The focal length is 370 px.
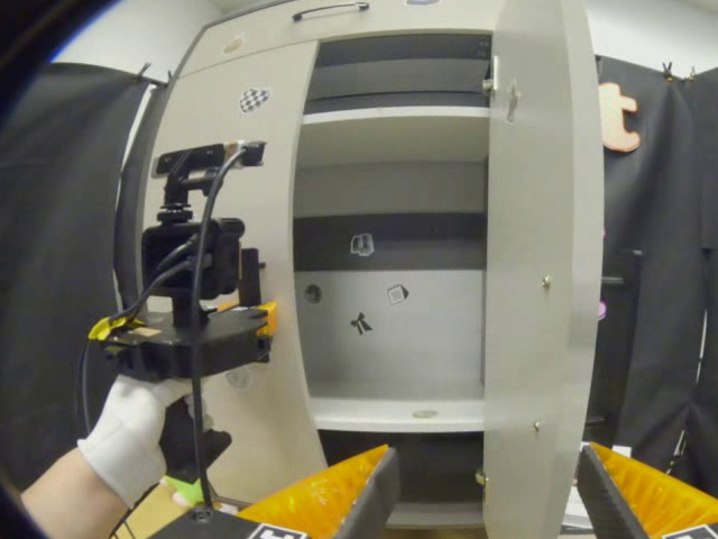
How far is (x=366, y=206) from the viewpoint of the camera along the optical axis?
2.363 ft

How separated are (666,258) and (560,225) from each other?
0.96 m

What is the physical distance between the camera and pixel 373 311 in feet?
2.44

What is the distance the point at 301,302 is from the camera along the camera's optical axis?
773mm

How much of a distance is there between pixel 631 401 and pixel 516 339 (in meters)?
0.94

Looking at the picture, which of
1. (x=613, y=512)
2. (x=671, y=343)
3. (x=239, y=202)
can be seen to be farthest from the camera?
(x=671, y=343)

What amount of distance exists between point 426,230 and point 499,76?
1.344ft

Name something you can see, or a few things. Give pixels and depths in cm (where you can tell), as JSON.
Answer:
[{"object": "bottom shelf", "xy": [397, 412], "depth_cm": 50.8}, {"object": "handle", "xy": [331, 10]}]

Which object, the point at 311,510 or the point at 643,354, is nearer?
the point at 311,510

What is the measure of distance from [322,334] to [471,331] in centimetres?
32.0

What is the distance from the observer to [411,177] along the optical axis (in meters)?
0.69

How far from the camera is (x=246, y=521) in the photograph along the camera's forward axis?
0.251ft

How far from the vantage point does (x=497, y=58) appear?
1.147 ft

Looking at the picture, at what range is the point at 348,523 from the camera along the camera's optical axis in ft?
0.28

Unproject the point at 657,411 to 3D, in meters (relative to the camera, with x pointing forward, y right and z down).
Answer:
(0.755, 0.914, 0.505)

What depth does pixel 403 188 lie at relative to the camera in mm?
699

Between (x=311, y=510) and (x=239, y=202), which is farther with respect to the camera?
(x=239, y=202)

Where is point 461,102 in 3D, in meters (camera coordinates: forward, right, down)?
(0.640, 0.173, -0.388)
